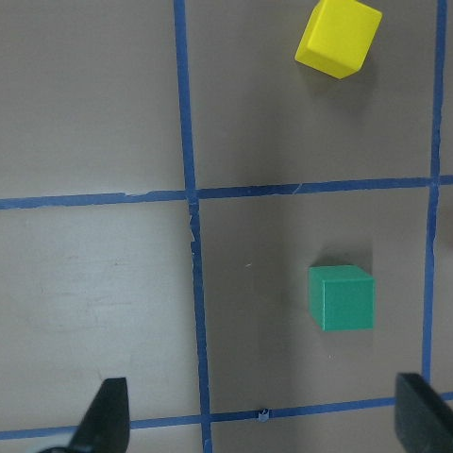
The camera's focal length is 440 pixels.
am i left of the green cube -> Yep
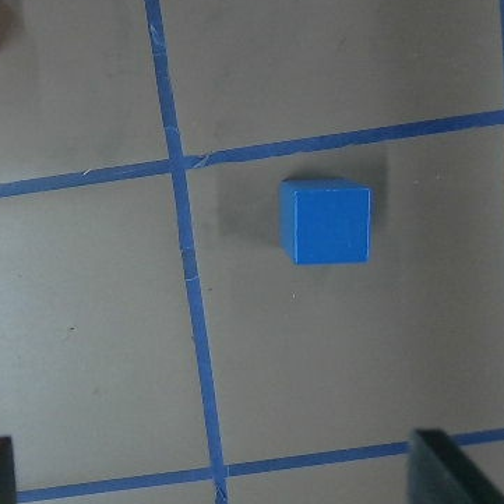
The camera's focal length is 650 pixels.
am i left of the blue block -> Yep
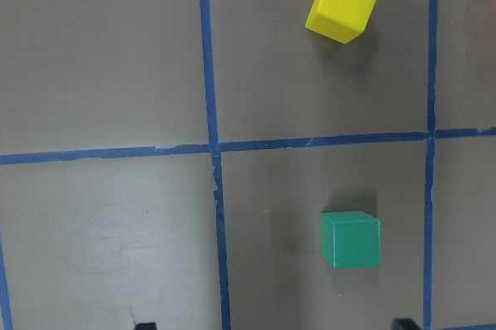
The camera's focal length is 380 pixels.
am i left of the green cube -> Yep
